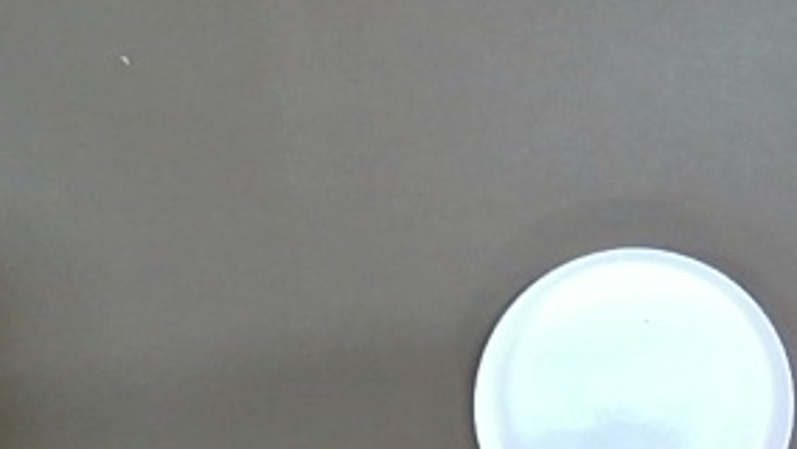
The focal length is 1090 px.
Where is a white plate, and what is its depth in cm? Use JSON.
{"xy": [635, 366], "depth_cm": 64.0}
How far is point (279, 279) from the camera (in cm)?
64.2
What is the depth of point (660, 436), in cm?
64.6
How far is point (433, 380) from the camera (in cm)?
64.8
